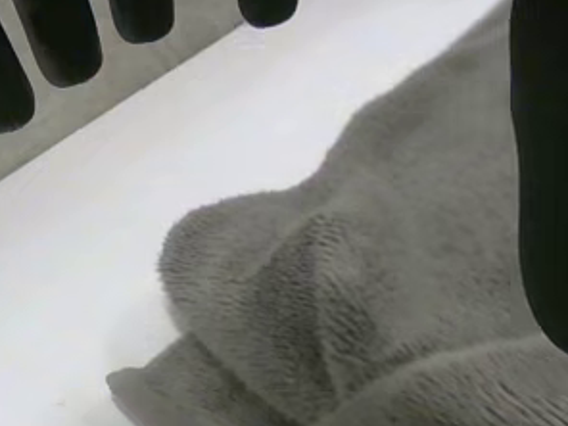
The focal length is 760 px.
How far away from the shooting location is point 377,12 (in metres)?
0.611

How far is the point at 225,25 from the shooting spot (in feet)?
2.424

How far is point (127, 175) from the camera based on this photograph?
0.552 m

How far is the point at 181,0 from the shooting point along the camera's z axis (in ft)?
2.333

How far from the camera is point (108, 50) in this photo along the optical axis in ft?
2.260

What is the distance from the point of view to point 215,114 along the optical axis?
1.885 ft

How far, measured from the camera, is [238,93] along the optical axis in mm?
592
